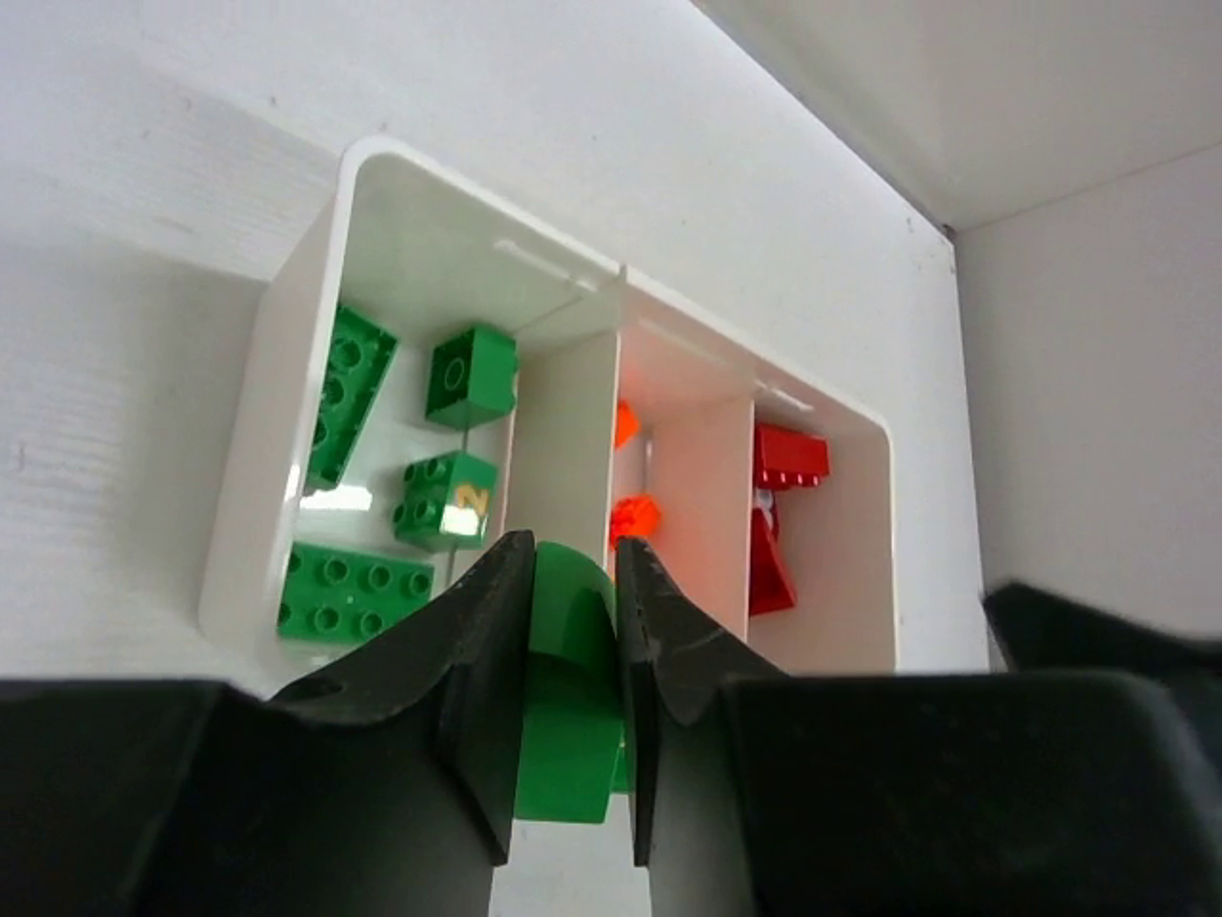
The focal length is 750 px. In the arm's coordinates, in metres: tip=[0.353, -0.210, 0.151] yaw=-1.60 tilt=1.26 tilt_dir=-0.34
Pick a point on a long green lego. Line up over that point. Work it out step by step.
Long green lego: pixel (363, 348)
Where the gripper would land: (574, 552)
Error right in the picture ~ 0.009 m, after correcting for the viewing angle (in raw pixels, the point is left of the landing spot)
Error up in the picture ~ 0.087 m
Picture right, in the arm's axes = (cos(yaw), sin(yaw)) = (cos(-1.60), sin(-1.60)) = (-0.029, -1.000)
Picture up, in the arm's axes = (-sin(yaw), cos(yaw)) = (1.000, -0.029)
Move = error right * picture right + error up * picture up = 0.009 * (-0.029, -1.000) + 0.087 * (1.000, -0.029) = (0.087, -0.012) m
New position = tip + move = (0.353, -0.210) + (0.087, -0.012) = (0.440, -0.222) m
Length of the move = sqrt(0.087**2 + (-0.012)**2) = 0.088 m
Already lined up (within 0.02 m)? 0.088 >= 0.02, so no
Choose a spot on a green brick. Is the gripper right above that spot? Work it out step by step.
Green brick: pixel (472, 367)
Where the gripper would land: (574, 552)
Error right in the picture ~ 0.044 m, after correcting for the viewing angle (in raw pixels, the point is left of the landing spot)
Error up in the picture ~ 0.083 m
Picture right, in the arm's axes = (cos(yaw), sin(yaw)) = (cos(-1.60), sin(-1.60)) = (-0.029, -1.000)
Picture up, in the arm's axes = (-sin(yaw), cos(yaw)) = (1.000, -0.029)
Move = error right * picture right + error up * picture up = 0.044 * (-0.029, -1.000) + 0.083 * (1.000, -0.029) = (0.082, -0.046) m
New position = tip + move = (0.353, -0.210) + (0.082, -0.046) = (0.435, -0.256) m
Length of the move = sqrt(0.082**2 + (-0.046)**2) = 0.094 m
Lined up (within 0.02 m)? 0.094 >= 0.02, so no
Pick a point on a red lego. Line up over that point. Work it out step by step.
Red lego: pixel (791, 459)
Where the gripper would land: (574, 552)
Error right in the picture ~ 0.202 m
Error up in the picture ~ 0.070 m
Picture right, in the arm's axes = (cos(yaw), sin(yaw)) = (cos(-1.60), sin(-1.60)) = (-0.029, -1.000)
Picture up, in the arm's axes = (-sin(yaw), cos(yaw)) = (1.000, -0.029)
Move = error right * picture right + error up * picture up = 0.202 * (-0.029, -1.000) + 0.070 * (1.000, -0.029) = (0.064, -0.204) m
New position = tip + move = (0.353, -0.210) + (0.064, -0.204) = (0.417, -0.414) m
Length of the move = sqrt(0.064**2 + (-0.204)**2) = 0.214 m
Already lined up (within 0.02 m)? 0.214 >= 0.02, so no
